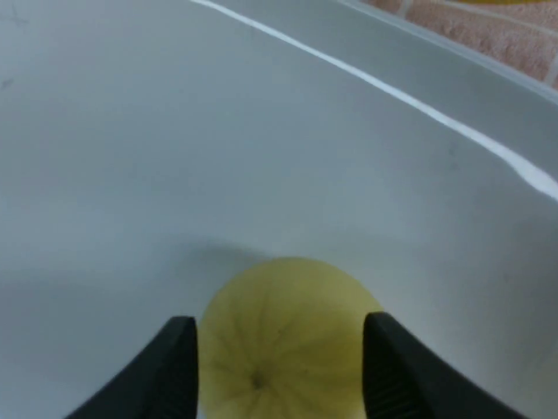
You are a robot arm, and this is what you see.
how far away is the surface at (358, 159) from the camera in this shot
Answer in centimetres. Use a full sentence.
The camera is separated from the surface at (358, 159) by 16.3 centimetres.
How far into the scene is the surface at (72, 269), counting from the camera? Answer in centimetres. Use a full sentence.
In this image, the depth of the surface at (72, 269) is roughly 17.4 centimetres.
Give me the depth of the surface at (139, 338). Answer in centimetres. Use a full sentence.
In this image, the depth of the surface at (139, 338) is roughly 16.7 centimetres.
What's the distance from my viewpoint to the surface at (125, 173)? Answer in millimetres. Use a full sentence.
From the lens, the surface at (125, 173) is about 176 millimetres away.
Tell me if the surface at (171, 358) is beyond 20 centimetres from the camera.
No
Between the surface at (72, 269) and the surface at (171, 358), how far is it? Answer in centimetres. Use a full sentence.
A straight line from the surface at (171, 358) to the surface at (72, 269) would be 9.5 centimetres long.
